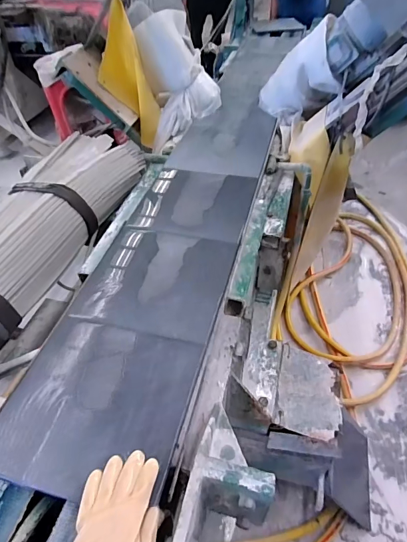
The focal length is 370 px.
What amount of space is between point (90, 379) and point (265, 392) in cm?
51.5

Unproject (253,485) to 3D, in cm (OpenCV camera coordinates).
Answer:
(7.6, 33.5, 55.9)

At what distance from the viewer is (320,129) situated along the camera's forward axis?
1177 millimetres

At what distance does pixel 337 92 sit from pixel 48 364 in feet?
3.823

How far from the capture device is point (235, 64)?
174.8 centimetres

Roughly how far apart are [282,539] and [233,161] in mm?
1152

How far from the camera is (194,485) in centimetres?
55.9

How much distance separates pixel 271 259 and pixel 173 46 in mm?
826

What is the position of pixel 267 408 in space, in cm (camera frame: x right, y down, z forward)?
(16.6, 36.1, 95.2)

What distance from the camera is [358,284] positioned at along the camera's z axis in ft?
5.859

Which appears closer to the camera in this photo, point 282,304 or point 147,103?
point 147,103

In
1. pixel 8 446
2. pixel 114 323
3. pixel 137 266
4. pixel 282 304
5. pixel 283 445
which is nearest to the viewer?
pixel 8 446

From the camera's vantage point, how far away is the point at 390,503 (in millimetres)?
1134

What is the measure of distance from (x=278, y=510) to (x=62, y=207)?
112.8cm

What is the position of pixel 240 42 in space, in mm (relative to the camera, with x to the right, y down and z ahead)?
(187, -1168, 1982)

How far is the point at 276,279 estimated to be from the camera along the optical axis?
1.162 meters

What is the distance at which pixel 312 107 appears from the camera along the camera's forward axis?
1.312m

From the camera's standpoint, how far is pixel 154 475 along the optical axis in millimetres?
513

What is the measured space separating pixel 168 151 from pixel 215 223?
436 mm

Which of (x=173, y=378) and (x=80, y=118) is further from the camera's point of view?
(x=80, y=118)

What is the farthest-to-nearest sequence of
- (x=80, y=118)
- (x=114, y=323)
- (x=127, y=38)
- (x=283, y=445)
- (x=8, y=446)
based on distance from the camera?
(x=80, y=118) > (x=127, y=38) > (x=283, y=445) > (x=114, y=323) > (x=8, y=446)

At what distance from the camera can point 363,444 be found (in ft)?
4.100

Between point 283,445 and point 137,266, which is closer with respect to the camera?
point 137,266
